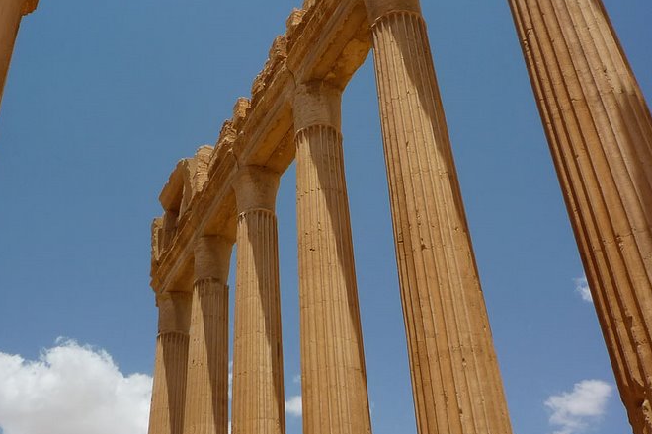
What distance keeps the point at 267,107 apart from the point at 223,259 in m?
6.09

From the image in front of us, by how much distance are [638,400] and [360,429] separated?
7403mm

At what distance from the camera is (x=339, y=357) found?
1438 cm

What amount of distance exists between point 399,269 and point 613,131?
475 cm

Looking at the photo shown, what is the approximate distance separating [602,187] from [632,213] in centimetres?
47

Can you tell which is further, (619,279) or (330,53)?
(330,53)

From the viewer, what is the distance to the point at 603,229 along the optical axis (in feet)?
25.4

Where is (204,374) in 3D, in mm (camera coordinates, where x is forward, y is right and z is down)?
(21037, -3573, 4618)

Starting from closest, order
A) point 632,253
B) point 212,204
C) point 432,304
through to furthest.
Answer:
point 632,253
point 432,304
point 212,204

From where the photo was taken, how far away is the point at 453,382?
10.3 metres

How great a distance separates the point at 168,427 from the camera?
24577 mm

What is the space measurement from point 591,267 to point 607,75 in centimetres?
236

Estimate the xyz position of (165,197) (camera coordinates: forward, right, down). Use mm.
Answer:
(28918, -6622, -797)

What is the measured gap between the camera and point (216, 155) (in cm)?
2305

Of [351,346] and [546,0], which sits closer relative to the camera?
[546,0]

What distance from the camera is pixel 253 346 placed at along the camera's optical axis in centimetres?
1806

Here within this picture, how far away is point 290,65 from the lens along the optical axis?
60.0 feet

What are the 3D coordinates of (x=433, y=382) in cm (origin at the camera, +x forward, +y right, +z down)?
(1042, 152, 235)

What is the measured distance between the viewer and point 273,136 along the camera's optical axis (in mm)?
19919

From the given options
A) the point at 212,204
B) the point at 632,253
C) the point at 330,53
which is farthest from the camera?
the point at 212,204

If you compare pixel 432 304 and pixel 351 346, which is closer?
pixel 432 304

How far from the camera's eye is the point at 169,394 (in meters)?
24.9

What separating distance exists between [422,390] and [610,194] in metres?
4.25
